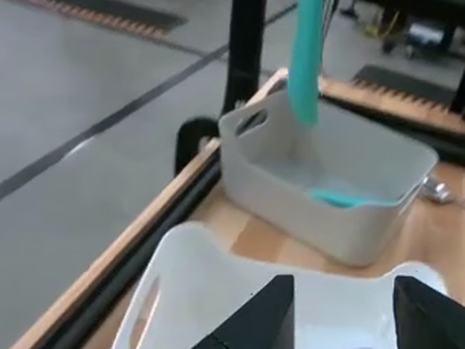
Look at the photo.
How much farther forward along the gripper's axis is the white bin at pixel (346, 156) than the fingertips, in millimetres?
421 mm
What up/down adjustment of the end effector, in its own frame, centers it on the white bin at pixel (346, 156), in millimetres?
down: 66 mm
